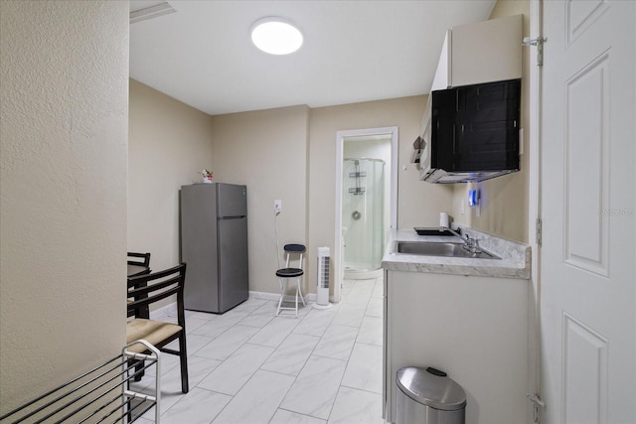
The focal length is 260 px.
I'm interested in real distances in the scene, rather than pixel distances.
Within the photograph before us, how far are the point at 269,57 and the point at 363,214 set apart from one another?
325 cm

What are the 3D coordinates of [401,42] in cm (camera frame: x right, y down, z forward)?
(68, -138, 214)

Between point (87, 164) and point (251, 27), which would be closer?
point (87, 164)

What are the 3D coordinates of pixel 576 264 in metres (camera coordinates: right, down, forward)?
(0.91, 0.19, 0.93)

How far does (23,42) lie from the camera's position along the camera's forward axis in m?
0.77

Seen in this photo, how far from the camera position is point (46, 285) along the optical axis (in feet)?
2.70

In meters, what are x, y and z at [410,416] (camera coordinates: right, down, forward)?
(0.42, 0.93, 1.19)

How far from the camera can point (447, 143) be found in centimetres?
150

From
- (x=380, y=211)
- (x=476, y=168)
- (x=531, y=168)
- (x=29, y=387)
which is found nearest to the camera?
(x=29, y=387)

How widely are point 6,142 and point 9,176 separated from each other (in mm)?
93

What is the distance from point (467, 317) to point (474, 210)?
1213mm

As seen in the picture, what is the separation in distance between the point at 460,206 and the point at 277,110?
8.31 ft

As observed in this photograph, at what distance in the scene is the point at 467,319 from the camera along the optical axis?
1.33m

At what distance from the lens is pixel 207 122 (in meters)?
3.79

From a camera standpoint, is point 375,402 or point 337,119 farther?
point 337,119

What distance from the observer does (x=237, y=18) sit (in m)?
1.86

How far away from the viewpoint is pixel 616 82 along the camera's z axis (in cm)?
75

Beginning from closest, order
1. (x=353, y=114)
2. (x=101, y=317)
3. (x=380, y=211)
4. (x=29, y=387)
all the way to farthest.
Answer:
(x=29, y=387)
(x=101, y=317)
(x=353, y=114)
(x=380, y=211)

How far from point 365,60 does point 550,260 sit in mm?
2122

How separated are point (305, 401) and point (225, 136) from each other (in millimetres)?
3379

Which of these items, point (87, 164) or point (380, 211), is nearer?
point (87, 164)

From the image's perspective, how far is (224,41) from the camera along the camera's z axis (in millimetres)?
2115

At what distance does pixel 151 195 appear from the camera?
2.93 metres
